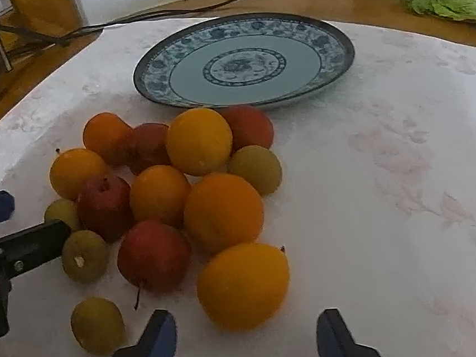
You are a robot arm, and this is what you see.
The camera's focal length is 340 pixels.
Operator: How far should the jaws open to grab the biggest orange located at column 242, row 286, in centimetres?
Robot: 4cm
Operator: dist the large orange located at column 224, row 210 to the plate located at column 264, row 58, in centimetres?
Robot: 18cm
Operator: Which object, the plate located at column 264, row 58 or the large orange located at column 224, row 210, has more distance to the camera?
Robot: The plate
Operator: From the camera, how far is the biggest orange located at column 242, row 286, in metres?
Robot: 0.12m
